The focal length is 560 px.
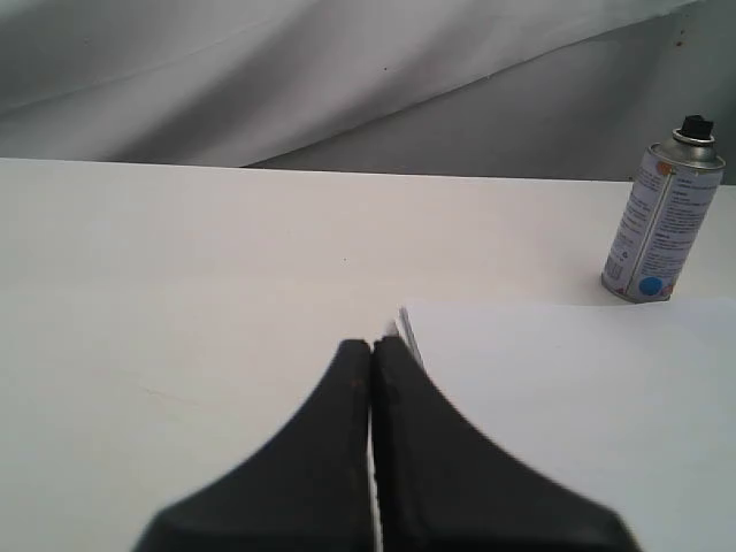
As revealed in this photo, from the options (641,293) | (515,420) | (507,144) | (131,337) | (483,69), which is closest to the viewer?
(515,420)

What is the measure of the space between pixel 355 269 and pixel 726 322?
31.7 centimetres

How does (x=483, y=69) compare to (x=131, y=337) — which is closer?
(x=131, y=337)

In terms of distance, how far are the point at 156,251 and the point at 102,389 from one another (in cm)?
17.2

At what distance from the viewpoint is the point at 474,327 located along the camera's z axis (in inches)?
17.53

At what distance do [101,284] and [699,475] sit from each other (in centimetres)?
44.2

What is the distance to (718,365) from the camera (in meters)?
0.432

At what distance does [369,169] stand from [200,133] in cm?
29.4

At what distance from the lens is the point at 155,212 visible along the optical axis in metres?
0.575

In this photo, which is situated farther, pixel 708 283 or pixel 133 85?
pixel 133 85

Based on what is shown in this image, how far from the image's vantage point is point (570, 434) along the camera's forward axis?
359mm

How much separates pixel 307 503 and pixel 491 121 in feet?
3.325

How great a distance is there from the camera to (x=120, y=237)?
525 millimetres

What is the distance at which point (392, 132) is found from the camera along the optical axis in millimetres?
982

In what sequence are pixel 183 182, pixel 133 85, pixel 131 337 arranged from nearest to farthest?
pixel 131 337, pixel 183 182, pixel 133 85

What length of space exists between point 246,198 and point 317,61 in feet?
1.167

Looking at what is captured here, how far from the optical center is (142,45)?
816 millimetres

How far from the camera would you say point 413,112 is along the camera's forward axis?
97.0 cm

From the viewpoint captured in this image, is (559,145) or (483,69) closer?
(483,69)

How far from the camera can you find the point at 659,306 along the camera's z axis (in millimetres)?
496

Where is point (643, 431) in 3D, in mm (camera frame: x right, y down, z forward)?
(178, 116, 366)

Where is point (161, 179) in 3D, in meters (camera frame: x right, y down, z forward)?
(-0.230, -0.079, 0.641)

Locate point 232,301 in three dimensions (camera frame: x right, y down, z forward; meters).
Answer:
(-0.107, 0.041, 0.454)
